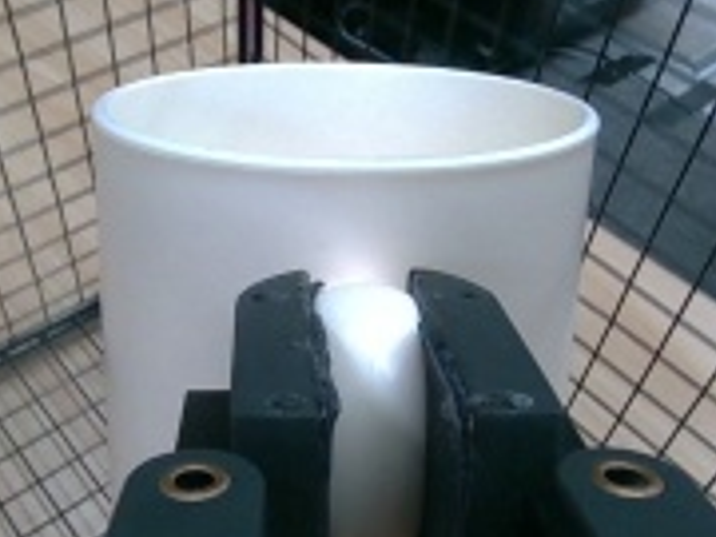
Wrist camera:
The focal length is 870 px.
the handle @ <363, 415> depth value (centimeters) = 8.2
the spot at pixel <463, 499> to the handle @ <363, 415> straight line (centimeters) = 1.3
camera-nearest of the spot at pixel <642, 399> and the spot at pixel <463, 499> = spot at pixel <463, 499>
